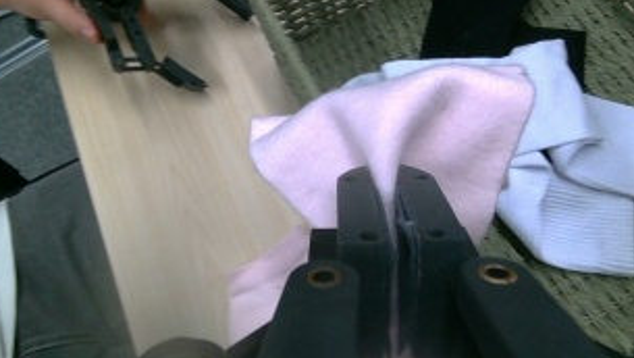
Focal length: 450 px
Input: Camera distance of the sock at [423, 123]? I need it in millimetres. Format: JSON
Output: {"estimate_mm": 128}
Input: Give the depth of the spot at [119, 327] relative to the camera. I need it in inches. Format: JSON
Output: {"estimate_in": 17.7}
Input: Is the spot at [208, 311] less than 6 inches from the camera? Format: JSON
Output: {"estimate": false}
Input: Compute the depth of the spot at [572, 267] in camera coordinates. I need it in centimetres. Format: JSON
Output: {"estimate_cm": 27.2}
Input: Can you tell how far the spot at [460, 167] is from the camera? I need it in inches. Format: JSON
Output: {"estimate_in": 5.4}
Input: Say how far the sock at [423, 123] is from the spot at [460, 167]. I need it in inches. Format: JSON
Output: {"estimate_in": 0.8}
